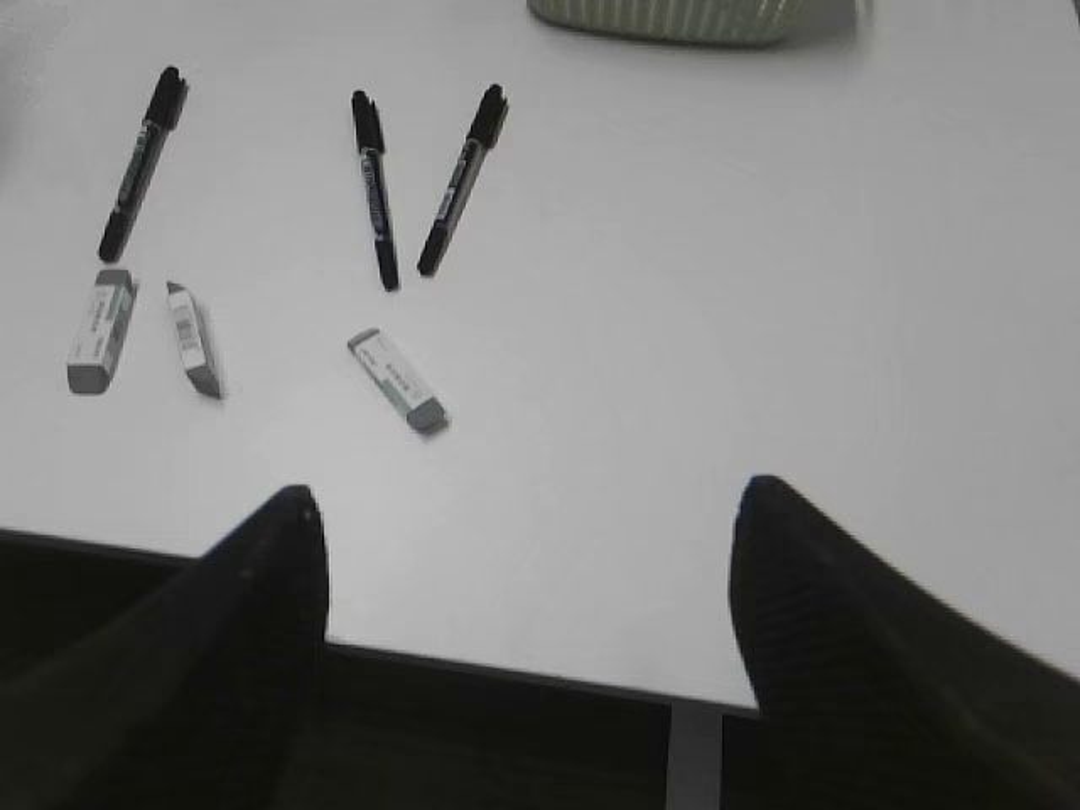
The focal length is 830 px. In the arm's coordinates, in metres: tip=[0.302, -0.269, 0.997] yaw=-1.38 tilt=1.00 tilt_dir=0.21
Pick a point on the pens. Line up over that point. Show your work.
Pens: pixel (372, 186)
Going straight down, the gripper lands at: (545, 765)
Error right in the image: about -0.084 m
Error up in the image: about 0.273 m
Image right, in the arm's axes = (cos(yaw), sin(yaw)) = (cos(-1.38), sin(-1.38)) = (0.190, -0.982)
Image up, in the arm's axes = (-sin(yaw), cos(yaw)) = (0.982, 0.190)
Move = error right * image right + error up * image up = -0.084 * (0.190, -0.982) + 0.273 * (0.982, 0.190) = (0.252, 0.134) m
Target = tip + move = (0.302, -0.269) + (0.252, 0.134) = (0.554, -0.135) m
Distance to move = sqrt(0.252^2 + 0.134^2) = 0.285 m
Already lined up (within 0.02 m)? 0.285 >= 0.02, so no
